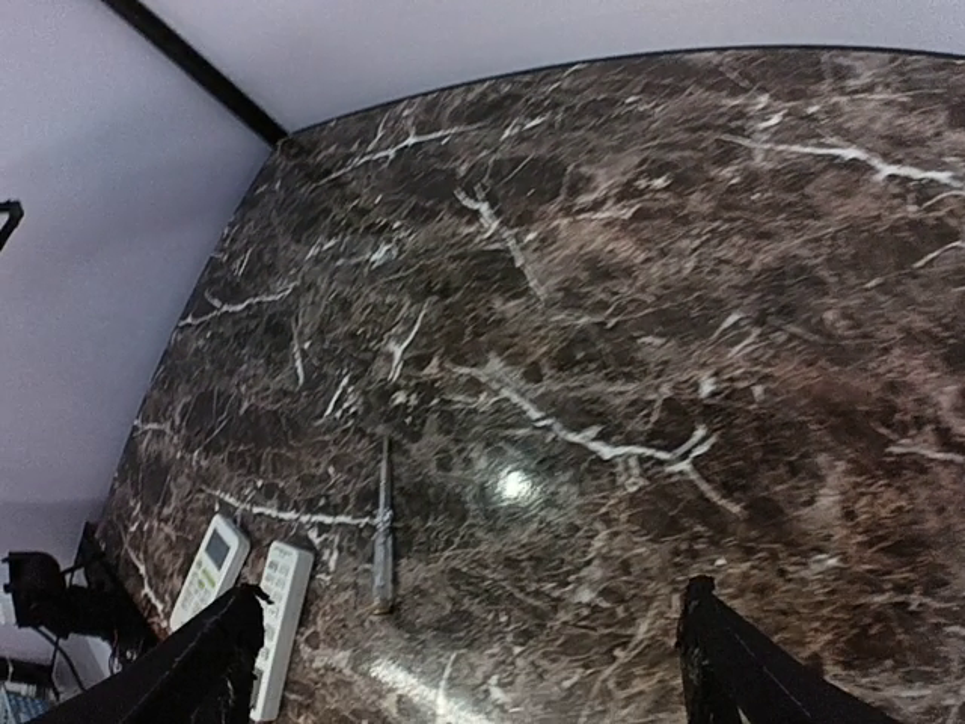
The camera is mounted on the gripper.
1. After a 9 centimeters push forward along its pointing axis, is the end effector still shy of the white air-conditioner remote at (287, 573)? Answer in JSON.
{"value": true}
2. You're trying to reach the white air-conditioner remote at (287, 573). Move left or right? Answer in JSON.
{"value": "left"}
